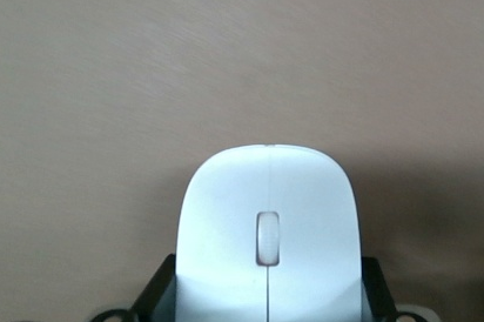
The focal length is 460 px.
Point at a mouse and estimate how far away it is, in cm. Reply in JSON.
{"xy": [268, 246], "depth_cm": 14.0}
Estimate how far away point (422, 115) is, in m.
0.169
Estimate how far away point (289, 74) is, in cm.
16.9
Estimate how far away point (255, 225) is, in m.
0.141
